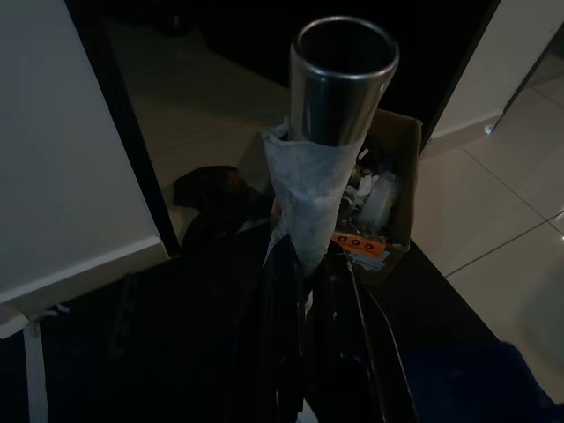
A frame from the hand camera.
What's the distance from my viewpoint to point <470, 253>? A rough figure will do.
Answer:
Roughly 81 centimeters.
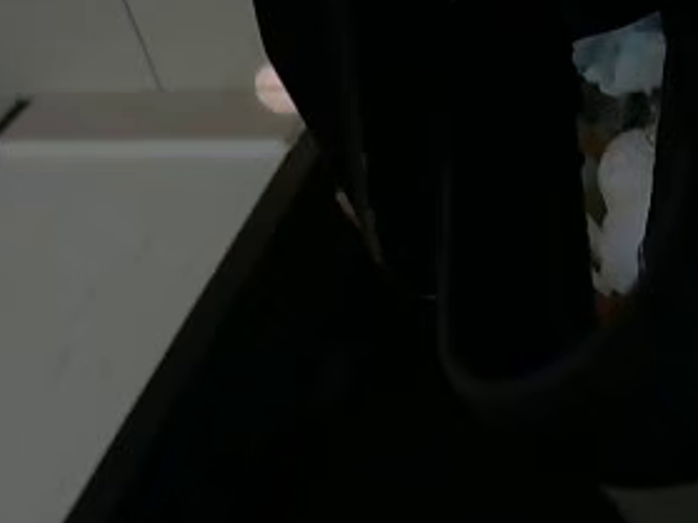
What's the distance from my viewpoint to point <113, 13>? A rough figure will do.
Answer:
Roughly 87 centimeters.
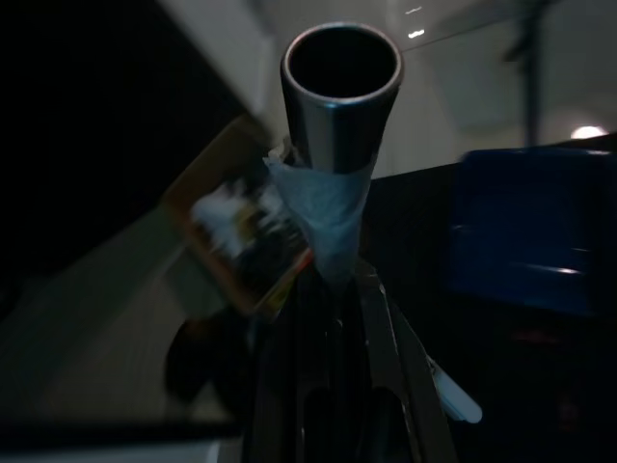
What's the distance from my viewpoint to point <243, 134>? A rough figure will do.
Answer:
Roughly 87 centimeters.
